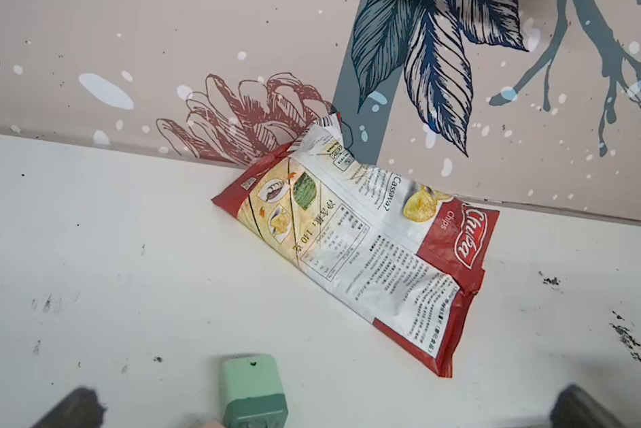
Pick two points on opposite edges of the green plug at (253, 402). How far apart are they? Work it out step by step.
Real size ≈ 4.5 cm
Opposite edges: (220, 404), (286, 401)
Apparent size = √((286 - 220)² + (404 - 401)²) = 66 px
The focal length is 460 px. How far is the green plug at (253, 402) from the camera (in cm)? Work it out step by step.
Distance from the camera = focal length · real size / apparent size = 460 · 4.5 / 66 = 31.4 cm
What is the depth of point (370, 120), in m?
0.640
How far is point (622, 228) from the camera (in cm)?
73.6
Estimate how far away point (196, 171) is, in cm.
55.3
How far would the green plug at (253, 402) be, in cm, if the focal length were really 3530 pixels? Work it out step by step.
Distance from the camera = focal length · real size / apparent size = 3530 · 4.5 / 66 = 240.7 cm
